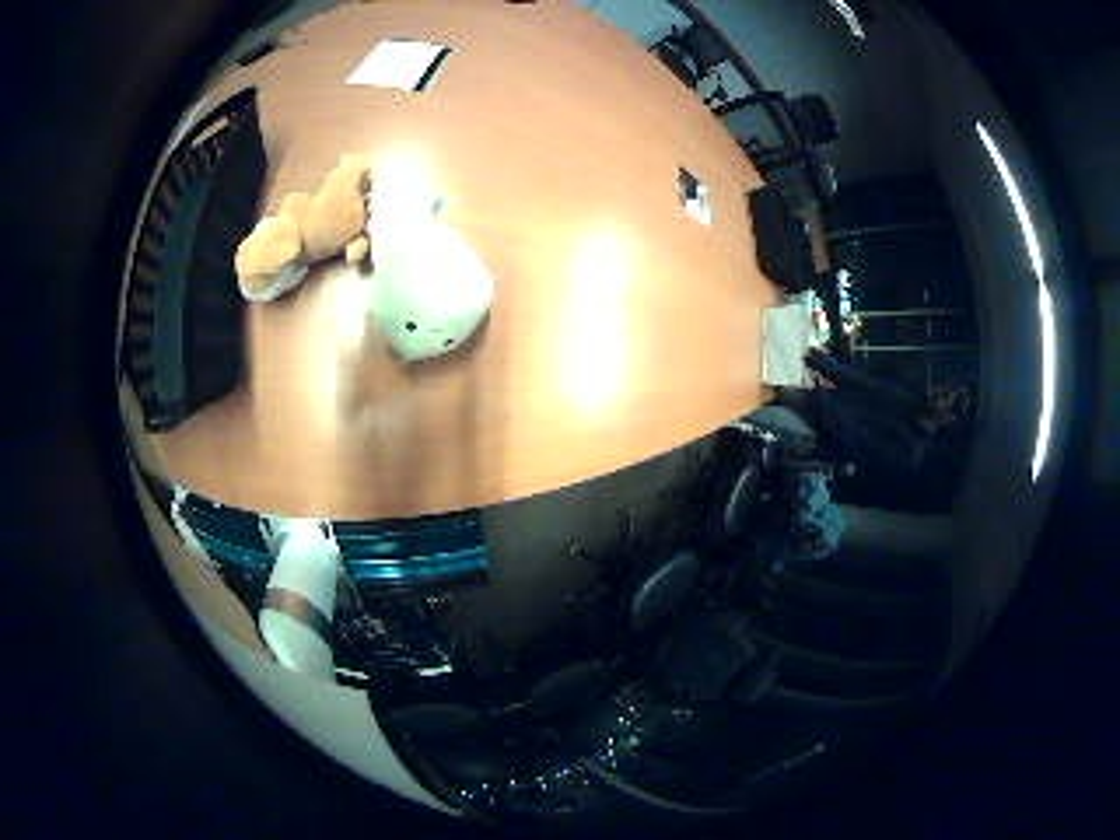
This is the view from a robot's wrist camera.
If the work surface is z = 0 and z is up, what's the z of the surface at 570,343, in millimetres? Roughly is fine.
0 mm
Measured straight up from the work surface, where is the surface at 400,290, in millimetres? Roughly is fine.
103 mm
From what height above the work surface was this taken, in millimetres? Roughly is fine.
357 mm
